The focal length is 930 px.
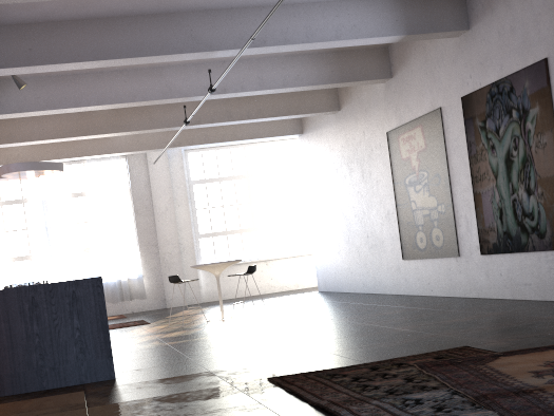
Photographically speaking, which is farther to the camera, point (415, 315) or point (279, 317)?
point (279, 317)

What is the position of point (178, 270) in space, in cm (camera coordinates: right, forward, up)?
(-236, 2237, -151)

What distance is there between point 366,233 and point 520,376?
1150 centimetres

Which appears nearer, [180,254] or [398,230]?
[398,230]

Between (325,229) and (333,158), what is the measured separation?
1.83 m

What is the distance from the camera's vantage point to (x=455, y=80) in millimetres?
12728

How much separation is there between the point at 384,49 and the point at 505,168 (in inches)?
163

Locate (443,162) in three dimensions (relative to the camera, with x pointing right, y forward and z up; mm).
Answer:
(2363, 13355, 644)

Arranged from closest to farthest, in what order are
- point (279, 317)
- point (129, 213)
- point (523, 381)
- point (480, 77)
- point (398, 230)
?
point (523, 381) < point (480, 77) < point (279, 317) < point (398, 230) < point (129, 213)

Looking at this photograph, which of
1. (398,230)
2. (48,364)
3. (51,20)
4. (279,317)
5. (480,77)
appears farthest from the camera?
(398,230)

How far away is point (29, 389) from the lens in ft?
27.6

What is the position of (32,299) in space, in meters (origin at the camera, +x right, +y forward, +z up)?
(-2.23, 8.47, -0.83)

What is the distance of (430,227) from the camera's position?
1410 centimetres

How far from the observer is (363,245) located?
56.8ft

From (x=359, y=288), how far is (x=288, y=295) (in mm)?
3285

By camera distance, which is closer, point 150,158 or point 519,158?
point 519,158

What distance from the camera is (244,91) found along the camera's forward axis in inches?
569

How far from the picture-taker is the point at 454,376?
233 inches

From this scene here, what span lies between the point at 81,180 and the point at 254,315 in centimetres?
855

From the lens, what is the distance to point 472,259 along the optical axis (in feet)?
41.9

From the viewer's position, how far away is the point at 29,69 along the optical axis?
11029 millimetres

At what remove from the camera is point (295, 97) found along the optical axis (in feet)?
57.8

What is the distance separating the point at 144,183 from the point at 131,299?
110 inches
